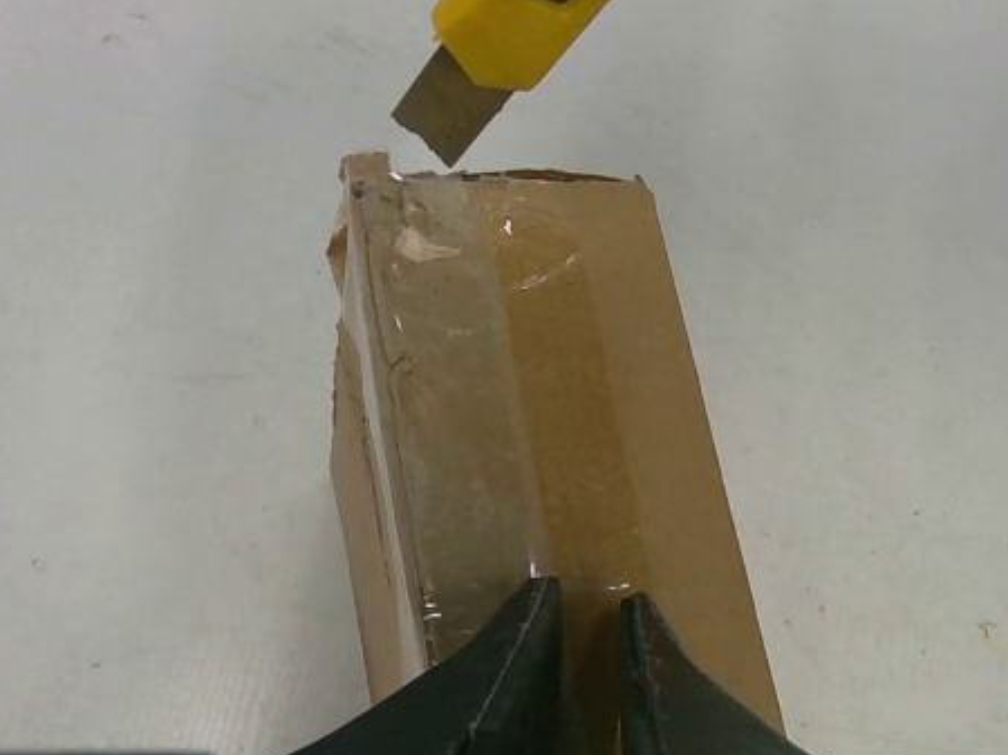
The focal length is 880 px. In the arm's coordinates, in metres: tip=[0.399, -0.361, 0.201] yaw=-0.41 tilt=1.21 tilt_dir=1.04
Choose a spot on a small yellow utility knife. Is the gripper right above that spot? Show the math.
Small yellow utility knife: at (509, 16)
Going straight down, the gripper lands at: (580, 613)
Gap right in the image: about -0.024 m
Gap up in the image: about 0.080 m
Image right, in the arm's axes = (cos(yaw), sin(yaw)) = (cos(-0.41), sin(-0.41)) = (0.917, -0.399)
Image up, in the arm's axes = (-sin(yaw), cos(yaw)) = (0.399, 0.917)
Move = gap right * image right + gap up * image up = -0.024 * (0.917, -0.399) + 0.080 * (0.399, 0.917) = (0.010, 0.083) m
Goal = tip + move = (0.399, -0.361) + (0.010, 0.083) = (0.409, -0.278) m
Length of the move = sqrt(0.010^2 + 0.083^2) = 0.084 m
Lined up (within 0.02 m)? 0.084 >= 0.02, so no
